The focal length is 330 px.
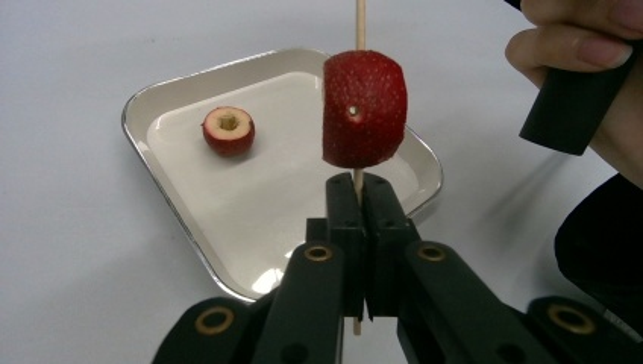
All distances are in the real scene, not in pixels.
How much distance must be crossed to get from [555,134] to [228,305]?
131 mm

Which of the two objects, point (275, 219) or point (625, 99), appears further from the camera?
point (275, 219)

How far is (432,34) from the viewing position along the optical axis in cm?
33.7

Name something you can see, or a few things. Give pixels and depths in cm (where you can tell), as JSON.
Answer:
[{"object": "wooden skewer", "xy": [360, 23]}, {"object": "strawberry", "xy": [363, 108], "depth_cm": 8.0}]

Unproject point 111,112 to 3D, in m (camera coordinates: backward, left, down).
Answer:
(-0.200, 0.129, -0.042)

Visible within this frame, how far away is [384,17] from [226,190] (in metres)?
0.259

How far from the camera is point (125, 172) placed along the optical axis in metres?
0.179

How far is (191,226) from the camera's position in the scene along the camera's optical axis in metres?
0.163

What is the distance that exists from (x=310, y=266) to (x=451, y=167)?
0.192 meters

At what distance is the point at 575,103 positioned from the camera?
4.75 inches

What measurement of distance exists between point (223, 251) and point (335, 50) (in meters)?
0.201

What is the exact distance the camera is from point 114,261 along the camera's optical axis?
6.01 inches

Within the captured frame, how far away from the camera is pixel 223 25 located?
0.272 metres

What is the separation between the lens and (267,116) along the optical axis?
221mm

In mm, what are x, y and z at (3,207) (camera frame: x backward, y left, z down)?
(-157, 152, 12)

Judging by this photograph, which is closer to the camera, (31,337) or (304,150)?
(31,337)

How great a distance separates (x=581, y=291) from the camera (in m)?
0.196

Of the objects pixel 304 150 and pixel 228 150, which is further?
pixel 304 150
